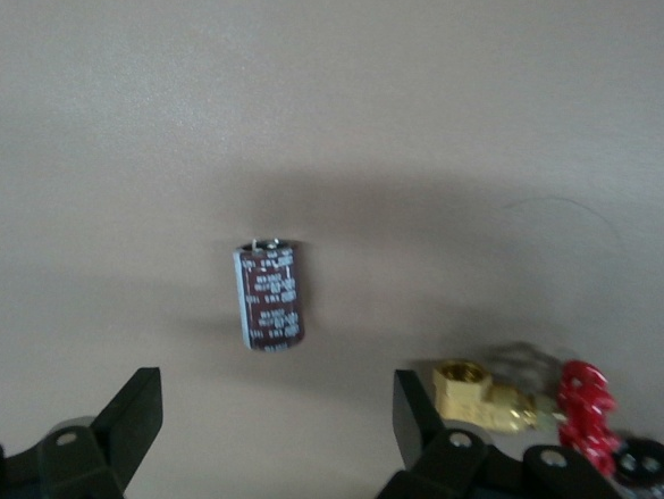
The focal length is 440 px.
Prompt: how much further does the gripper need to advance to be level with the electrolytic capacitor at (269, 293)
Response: About 3.8 cm.

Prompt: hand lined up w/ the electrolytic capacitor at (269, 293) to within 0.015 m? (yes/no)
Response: No.

